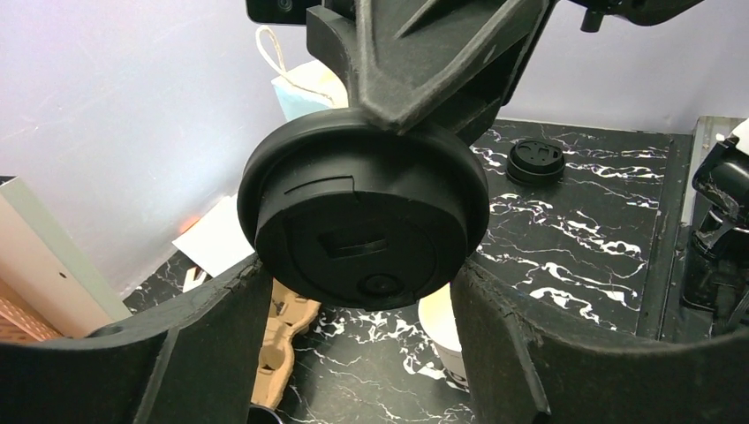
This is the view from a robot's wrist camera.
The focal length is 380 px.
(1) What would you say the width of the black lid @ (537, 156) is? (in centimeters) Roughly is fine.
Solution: 8cm.
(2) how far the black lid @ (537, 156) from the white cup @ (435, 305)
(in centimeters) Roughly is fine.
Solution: 35cm.
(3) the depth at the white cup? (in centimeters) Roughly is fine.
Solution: 38cm.
